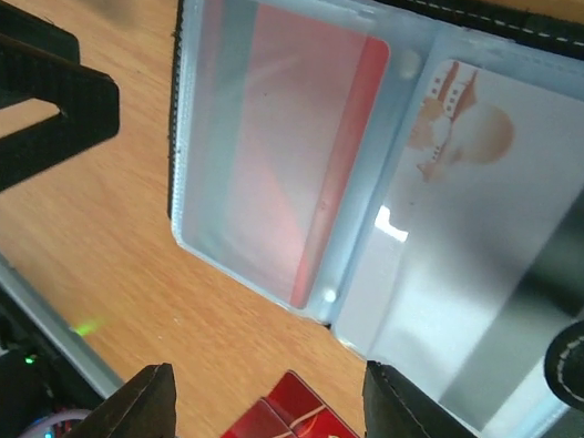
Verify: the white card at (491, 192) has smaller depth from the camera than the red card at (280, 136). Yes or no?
Yes.
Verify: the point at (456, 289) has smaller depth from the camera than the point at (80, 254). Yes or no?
Yes.
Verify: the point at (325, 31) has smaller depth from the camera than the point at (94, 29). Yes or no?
Yes.
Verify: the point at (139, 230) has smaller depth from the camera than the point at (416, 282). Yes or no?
No.
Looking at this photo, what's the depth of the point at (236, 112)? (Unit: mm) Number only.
125
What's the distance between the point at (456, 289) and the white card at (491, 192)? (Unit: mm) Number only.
26
